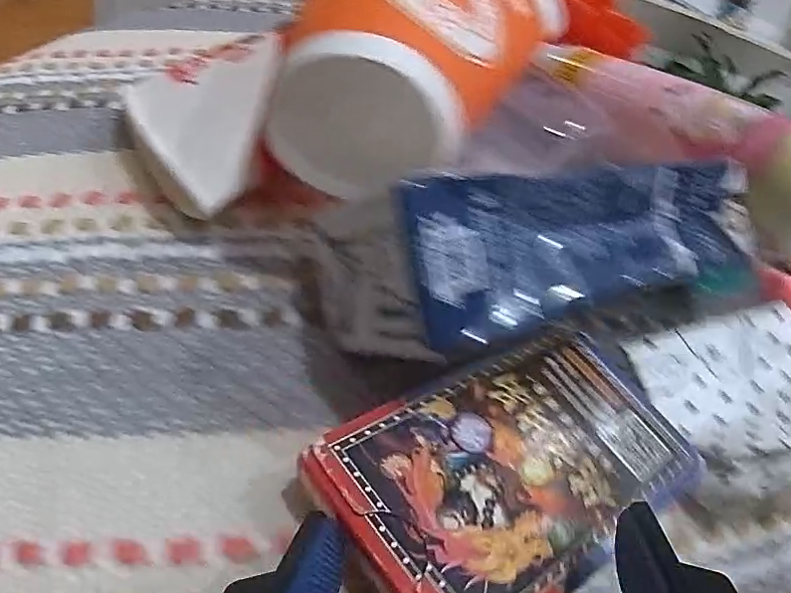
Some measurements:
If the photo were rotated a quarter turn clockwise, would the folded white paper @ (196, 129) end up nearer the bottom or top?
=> top
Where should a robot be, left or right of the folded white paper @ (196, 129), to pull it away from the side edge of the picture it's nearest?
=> right
